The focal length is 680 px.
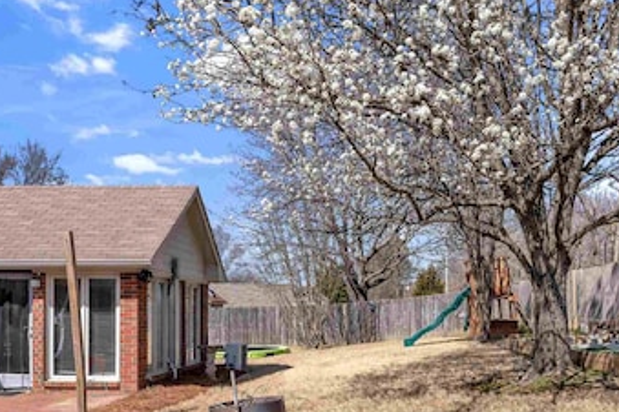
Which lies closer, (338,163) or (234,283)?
(338,163)

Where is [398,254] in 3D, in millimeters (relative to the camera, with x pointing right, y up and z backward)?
(3860, -2097, -29096)

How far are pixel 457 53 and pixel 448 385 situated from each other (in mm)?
5087

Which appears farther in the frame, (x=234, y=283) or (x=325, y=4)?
(x=234, y=283)

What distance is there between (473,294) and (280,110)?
1232cm

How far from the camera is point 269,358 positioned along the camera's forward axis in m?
20.4

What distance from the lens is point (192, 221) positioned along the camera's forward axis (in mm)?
15299

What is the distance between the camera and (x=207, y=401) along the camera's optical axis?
10495mm

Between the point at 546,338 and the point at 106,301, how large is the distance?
7.32 metres

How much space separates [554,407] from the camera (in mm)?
8077

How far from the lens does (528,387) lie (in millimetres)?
9231

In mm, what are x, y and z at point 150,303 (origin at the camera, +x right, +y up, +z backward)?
(-2865, -1788, -12499)

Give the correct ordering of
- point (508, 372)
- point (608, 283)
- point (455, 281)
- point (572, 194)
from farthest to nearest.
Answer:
point (455, 281) → point (608, 283) → point (508, 372) → point (572, 194)

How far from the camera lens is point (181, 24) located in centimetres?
832

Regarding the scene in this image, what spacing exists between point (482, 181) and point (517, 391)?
9.79 ft

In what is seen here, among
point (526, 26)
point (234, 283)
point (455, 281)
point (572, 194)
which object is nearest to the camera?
point (526, 26)

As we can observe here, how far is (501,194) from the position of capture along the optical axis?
362 inches

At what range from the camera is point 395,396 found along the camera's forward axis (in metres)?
9.91

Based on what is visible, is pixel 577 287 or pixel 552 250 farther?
pixel 577 287

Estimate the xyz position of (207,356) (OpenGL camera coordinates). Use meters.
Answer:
(-2.43, -3.62, -16.30)

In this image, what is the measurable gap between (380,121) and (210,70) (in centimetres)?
215

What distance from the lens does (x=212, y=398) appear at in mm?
10865

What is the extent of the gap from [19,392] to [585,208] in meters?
12.6
